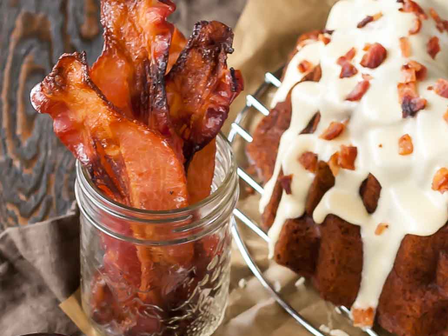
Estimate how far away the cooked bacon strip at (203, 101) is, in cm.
74.8
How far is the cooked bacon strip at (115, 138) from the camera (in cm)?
73.9
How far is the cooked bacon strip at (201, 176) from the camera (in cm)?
76.8
